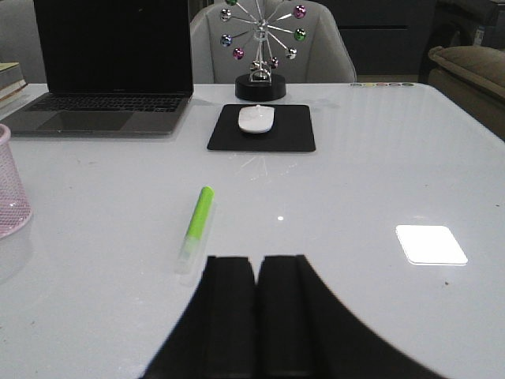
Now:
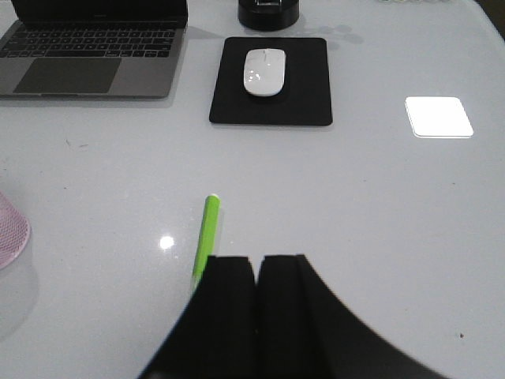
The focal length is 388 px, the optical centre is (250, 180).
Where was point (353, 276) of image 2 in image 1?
[336, 247]
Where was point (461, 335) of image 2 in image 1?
[444, 287]
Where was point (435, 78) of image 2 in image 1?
[404, 127]
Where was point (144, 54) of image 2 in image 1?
[154, 110]
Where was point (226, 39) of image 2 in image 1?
[225, 105]
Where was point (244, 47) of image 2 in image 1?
[239, 107]
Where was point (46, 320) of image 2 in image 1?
[34, 276]
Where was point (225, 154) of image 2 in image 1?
[219, 169]
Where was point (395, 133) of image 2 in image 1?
[371, 158]
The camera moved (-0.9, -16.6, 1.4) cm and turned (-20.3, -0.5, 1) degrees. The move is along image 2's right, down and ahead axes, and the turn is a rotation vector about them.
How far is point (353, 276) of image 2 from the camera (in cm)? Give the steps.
Same point in image 1: (336, 247)
Lens distortion: small
Without the rotation = (336, 247) rotated by (20.3, 0.5, -1) degrees = (340, 107)
Disparity in y = 107 - 276 = -169 px
Pixels from centre = 107 - 180 = -73 px
Depth = (focal length · move down - pixels from centre · move ahead) / disparity = (388 · (-16.6) - (-73) · 1.4) / (-169) = (-6440.8 - (-102.2)) / (-169) = -6338.6 / (-169) = 37.5 cm
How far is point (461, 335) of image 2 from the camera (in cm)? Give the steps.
Same point in image 1: (444, 287)
Lens distortion: small
Without the rotation = (444, 287) rotated by (20.3, 0.5, -1) degrees = (443, 144)
Disparity in y = 144 - 335 = -191 px
Pixels from centre = 144 - 180 = -36 px
Depth = (focal length · move down - pixels from centre · move ahead) / disparity = (388 · (-16.6) - (-36) · 1.4) / (-191) = (-6440.8 - (-50.4)) / (-191) = -6390.4 / (-191) = 33.5 cm
